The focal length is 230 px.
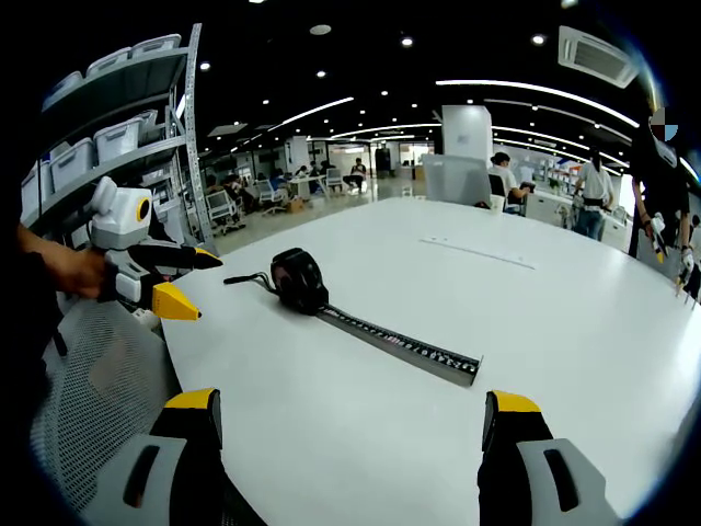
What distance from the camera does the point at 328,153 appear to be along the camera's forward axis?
4.870m

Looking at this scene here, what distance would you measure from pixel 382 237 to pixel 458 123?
14.409 feet

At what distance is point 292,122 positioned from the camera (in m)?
4.670

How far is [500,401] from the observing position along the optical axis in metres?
0.082

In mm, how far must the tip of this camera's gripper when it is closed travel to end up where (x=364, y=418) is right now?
76

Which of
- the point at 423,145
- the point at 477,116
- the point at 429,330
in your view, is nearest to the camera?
the point at 429,330

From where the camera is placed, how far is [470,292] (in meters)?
0.322

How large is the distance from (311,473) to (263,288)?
1.119 feet

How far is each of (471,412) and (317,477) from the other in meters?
0.140

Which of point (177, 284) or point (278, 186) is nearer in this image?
point (177, 284)

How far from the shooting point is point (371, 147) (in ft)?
15.560

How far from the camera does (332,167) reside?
4.817 metres

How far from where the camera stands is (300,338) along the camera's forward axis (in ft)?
0.902

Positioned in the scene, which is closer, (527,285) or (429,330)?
(429,330)

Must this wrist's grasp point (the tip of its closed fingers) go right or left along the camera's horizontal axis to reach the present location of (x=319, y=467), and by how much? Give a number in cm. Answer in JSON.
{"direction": "left", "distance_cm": 3.1}

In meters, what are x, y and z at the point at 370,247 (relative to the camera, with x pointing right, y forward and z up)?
(0.038, 0.519, 0.073)

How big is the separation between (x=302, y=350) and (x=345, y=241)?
362 mm

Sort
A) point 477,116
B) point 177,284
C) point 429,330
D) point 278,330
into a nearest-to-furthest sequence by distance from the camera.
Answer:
point 429,330
point 278,330
point 177,284
point 477,116

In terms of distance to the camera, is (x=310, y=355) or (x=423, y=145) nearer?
(x=310, y=355)

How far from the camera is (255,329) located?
1.000 feet

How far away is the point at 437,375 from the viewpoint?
0.674 ft

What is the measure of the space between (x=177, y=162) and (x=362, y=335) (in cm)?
167.5

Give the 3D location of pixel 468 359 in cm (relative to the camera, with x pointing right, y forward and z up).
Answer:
(11.5, 20.4, -8.1)

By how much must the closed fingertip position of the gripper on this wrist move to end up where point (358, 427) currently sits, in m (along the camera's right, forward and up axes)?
(0.000, 0.041, -0.063)

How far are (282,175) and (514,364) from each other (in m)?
5.635

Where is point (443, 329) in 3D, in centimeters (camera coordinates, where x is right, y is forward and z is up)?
(10.8, 26.2, -6.0)

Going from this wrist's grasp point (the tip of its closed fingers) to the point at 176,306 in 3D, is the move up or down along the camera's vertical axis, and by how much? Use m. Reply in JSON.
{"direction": "up", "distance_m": 0.042}
